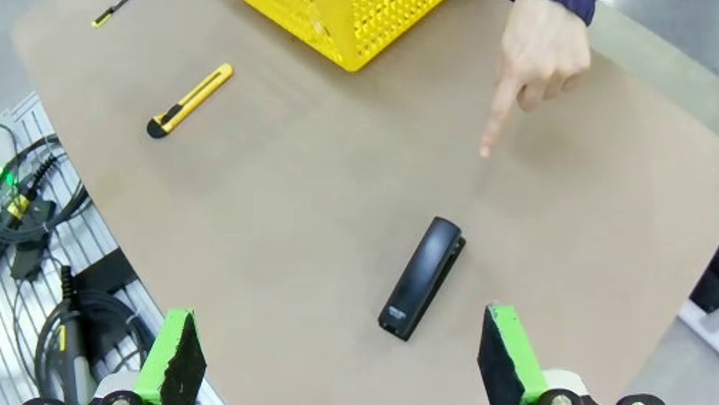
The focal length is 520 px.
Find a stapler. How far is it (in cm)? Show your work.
Location: (422, 277)
Edges: (389, 333), (453, 224)
Size in the image = sqrt((453 - 389)^2 + (333 - 224)^2) = 126 px
Physical size: about 11.8 cm
Depth = focal length * physical size / size in the image = 520 * 11.8 / 126 = 48.7 cm
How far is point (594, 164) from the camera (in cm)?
52.5
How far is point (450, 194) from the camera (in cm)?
54.4
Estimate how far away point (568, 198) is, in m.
0.512
